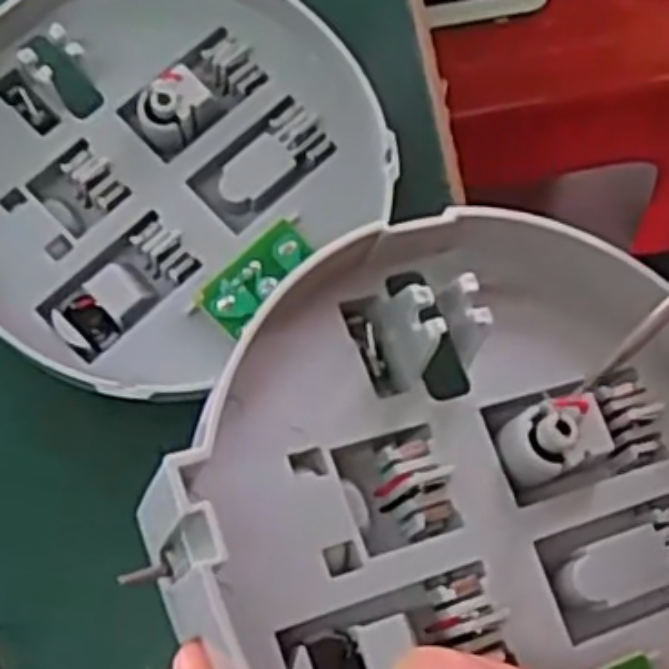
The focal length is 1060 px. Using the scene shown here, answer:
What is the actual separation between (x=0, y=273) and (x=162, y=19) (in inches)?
2.95

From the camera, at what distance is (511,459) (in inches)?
7.04

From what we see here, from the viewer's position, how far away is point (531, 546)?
17.0 cm

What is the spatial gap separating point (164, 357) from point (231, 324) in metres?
0.02

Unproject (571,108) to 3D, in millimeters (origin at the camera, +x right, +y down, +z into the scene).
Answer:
(138, -130, 619)

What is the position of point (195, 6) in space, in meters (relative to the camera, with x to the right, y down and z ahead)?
(-0.034, -0.080, 0.273)

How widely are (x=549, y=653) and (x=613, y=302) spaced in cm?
6.7

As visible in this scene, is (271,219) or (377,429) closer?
(377,429)

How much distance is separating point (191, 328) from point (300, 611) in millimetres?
108

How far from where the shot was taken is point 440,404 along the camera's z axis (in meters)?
0.18

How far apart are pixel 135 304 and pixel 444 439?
0.345ft

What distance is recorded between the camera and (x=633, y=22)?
61.7 cm

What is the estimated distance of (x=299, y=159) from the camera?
0.27 m

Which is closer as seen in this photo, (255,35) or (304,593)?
(304,593)

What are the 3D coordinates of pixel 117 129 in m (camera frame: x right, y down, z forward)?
(-0.052, -0.048, 0.263)

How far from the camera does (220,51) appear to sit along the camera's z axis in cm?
27.1

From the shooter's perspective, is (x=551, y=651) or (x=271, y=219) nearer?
(x=551, y=651)

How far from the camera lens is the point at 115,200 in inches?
10.22

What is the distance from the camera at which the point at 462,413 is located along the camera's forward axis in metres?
0.18

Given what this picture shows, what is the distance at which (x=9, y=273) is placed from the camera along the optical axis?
0.25 meters
